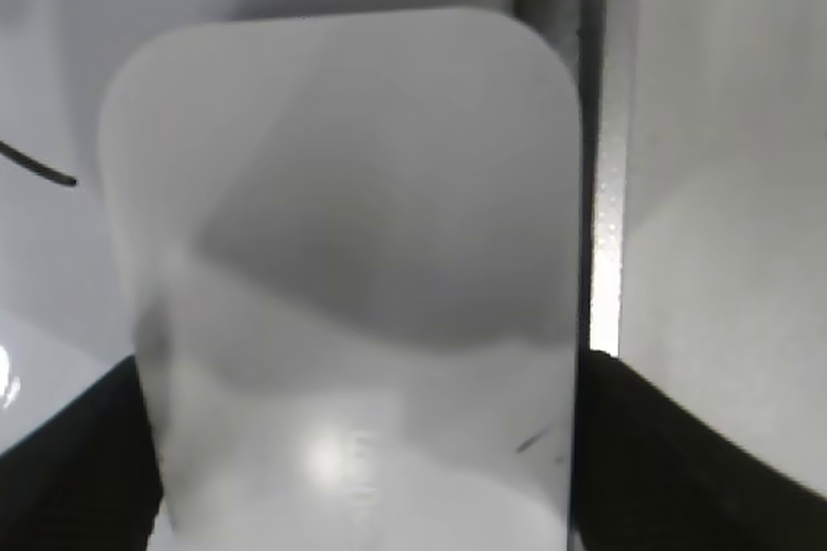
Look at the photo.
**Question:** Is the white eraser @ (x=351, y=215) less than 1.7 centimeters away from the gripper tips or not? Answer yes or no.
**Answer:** No

